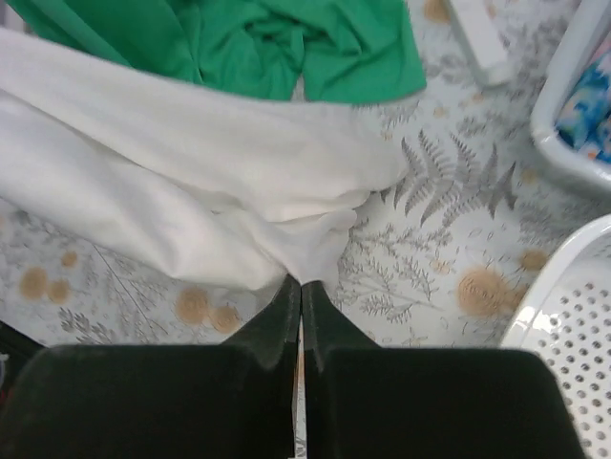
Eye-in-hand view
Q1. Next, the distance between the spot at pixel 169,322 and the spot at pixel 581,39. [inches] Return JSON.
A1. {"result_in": 17.4}

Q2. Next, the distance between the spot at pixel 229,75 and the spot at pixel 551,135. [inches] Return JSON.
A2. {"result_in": 12.4}

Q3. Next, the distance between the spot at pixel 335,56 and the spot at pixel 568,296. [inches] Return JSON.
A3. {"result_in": 13.0}

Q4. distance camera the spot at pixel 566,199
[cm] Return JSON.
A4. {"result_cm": 34.6}

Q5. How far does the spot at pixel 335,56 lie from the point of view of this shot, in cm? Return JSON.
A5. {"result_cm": 41.1}

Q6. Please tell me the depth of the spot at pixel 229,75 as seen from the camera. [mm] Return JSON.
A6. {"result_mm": 411}

